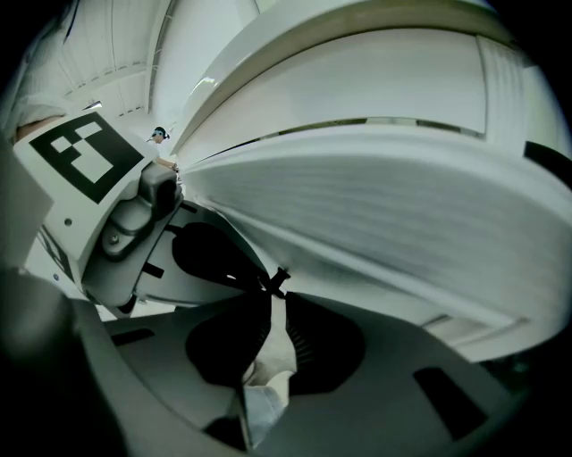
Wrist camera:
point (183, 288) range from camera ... 7 centimeters
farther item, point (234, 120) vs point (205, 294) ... Point (234, 120)
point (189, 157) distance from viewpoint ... 42 centimeters
